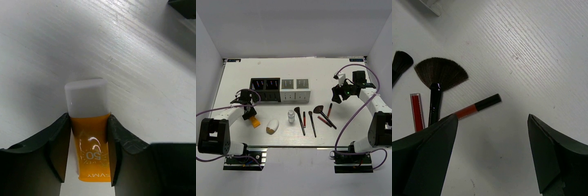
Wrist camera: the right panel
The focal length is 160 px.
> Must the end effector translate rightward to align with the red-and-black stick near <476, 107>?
No
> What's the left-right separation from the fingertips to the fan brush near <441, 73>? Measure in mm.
Left: 81 millimetres
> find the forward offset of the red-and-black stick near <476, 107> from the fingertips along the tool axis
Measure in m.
0.059 metres
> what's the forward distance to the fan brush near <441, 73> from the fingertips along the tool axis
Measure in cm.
9.8 centimetres
